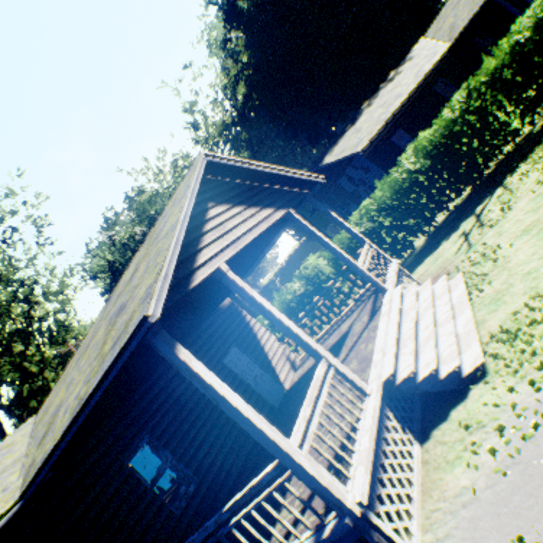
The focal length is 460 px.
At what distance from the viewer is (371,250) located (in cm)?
1498

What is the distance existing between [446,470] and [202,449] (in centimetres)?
641

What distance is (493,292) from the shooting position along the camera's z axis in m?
10.0

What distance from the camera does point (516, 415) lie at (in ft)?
21.4

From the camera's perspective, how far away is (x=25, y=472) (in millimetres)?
8122

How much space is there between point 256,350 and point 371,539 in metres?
10.2

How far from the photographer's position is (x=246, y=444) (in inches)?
500

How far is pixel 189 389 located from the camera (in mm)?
12823

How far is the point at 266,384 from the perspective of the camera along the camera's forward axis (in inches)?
594

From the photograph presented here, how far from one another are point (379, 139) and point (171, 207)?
22595 millimetres

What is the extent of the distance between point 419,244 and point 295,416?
10103mm

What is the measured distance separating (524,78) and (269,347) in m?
12.3

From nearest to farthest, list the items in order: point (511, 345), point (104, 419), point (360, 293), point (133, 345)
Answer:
point (133, 345), point (511, 345), point (104, 419), point (360, 293)

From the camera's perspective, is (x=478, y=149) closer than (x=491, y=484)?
No

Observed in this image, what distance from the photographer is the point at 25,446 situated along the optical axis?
1066 cm

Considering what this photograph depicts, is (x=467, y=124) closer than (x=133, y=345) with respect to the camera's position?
No

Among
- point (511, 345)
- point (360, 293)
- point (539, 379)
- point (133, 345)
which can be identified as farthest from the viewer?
point (360, 293)

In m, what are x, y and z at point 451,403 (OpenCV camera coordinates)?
(2.95, 2.18, 8.28)

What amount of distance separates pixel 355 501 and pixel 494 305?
5.23 m

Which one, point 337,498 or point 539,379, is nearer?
point 337,498

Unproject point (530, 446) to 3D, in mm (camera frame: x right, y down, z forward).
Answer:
(3028, 2053, 6002)

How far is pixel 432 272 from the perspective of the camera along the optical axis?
14833mm

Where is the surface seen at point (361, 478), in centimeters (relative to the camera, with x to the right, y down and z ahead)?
(113, 267, 638)
